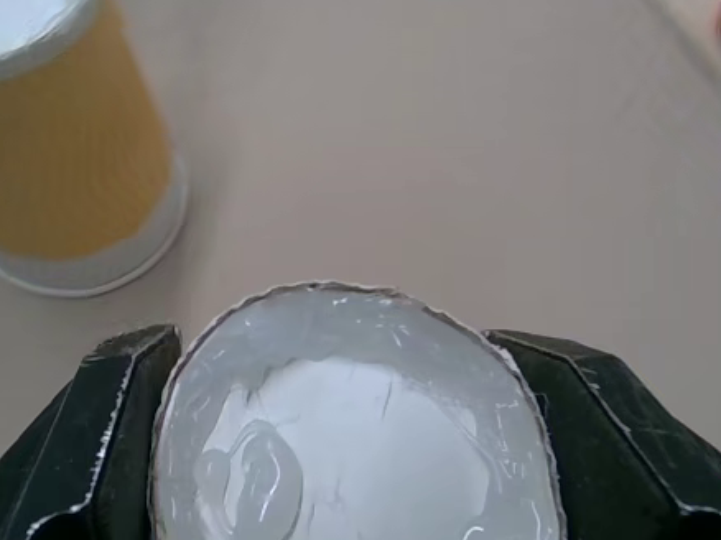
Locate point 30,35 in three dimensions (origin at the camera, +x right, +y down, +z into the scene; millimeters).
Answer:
(-75, -53, 142)

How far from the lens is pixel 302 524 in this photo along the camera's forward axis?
0.246 feet

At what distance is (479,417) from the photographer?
83 mm

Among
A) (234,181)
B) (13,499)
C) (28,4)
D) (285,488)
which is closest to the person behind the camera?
(13,499)

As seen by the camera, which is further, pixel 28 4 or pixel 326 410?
pixel 28 4

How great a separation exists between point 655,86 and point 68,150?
238 millimetres

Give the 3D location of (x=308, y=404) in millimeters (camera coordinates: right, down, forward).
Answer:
(-7, 18, 84)

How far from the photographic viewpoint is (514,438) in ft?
0.26

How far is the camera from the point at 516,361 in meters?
0.10

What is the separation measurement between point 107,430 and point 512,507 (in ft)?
0.15

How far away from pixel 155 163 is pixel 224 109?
0.215ft

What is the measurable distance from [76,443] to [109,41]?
0.12 meters

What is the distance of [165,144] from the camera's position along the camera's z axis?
20.0 cm

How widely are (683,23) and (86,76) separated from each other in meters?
0.27

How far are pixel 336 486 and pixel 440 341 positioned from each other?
0.02 meters

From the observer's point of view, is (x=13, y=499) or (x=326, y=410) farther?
(x=326, y=410)

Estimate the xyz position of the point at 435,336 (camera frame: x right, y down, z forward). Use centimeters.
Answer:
(1.0, 0.9, 8.9)

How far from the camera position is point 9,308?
0.19 meters

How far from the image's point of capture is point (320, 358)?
0.287 feet

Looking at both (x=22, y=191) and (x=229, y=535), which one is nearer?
(x=229, y=535)

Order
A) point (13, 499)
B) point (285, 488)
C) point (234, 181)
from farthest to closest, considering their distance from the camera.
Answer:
point (234, 181), point (285, 488), point (13, 499)

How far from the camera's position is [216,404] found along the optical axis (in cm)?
8.1

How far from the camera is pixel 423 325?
0.09m
